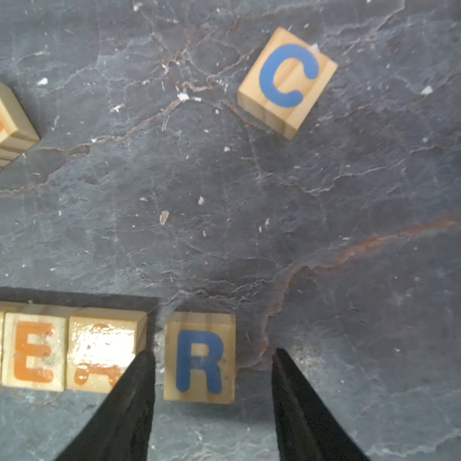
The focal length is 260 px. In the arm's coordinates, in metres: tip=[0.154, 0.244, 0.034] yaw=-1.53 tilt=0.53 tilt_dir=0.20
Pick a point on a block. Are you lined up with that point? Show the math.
Block: pixel (201, 335)
Where the gripper would land: (218, 356)
Offset right in the picture ≈ -0.008 m
Offset up in the picture ≈ 0.008 m
Picture right, in the arm's axes = (cos(yaw), sin(yaw)) = (cos(-1.53), sin(-1.53)) = (0.041, -0.999)
Picture up, in the arm's axes = (-sin(yaw), cos(yaw)) = (0.999, 0.041)
Move = offset right × picture right + offset up × picture up = -0.008 × (0.041, -0.999) + 0.008 × (0.999, 0.041) = (0.008, 0.008) m
New position = tip + move = (0.154, 0.244) + (0.008, 0.008) = (0.162, 0.252) m
Distance to move = √(0.008² + 0.008²) = 0.011 m
Lined up (within 0.02 m)? 0.011 < 0.02, so yes
